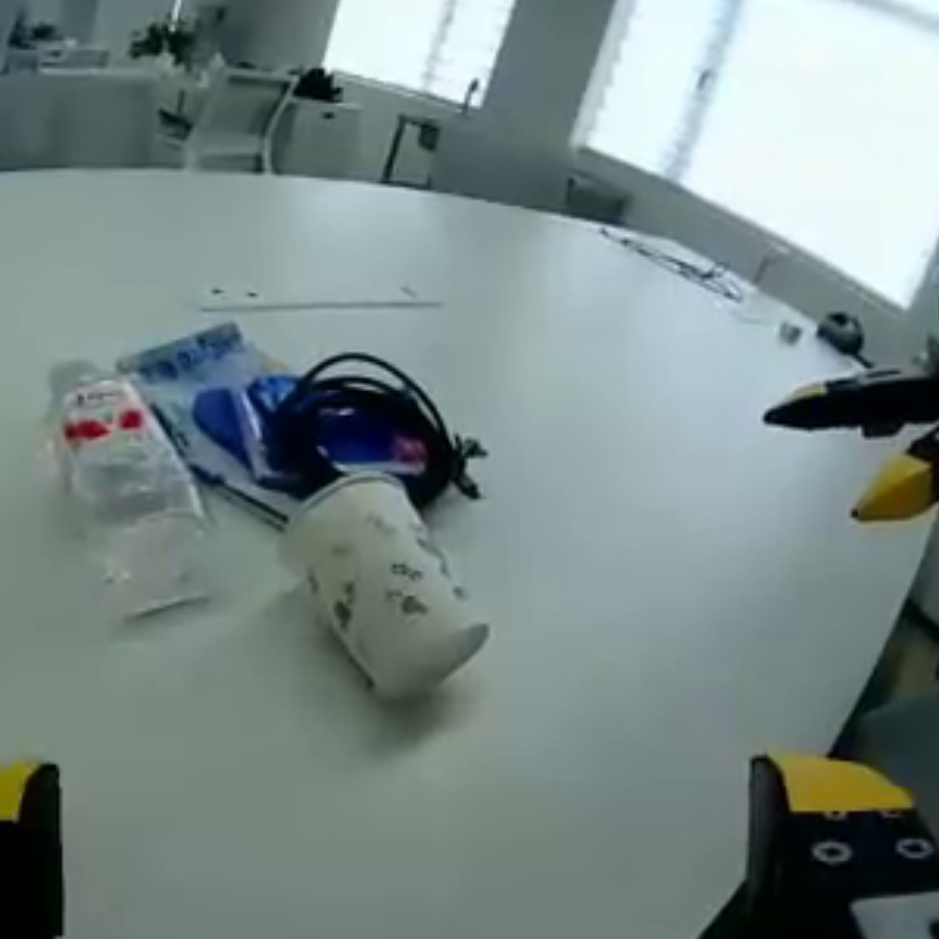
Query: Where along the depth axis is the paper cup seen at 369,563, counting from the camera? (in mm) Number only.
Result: 268
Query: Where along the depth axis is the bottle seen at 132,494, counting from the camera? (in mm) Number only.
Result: 283
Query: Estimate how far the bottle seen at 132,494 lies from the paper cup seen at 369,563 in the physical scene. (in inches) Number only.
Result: 4.5
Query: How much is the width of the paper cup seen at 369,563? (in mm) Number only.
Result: 56
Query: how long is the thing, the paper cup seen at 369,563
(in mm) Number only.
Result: 93
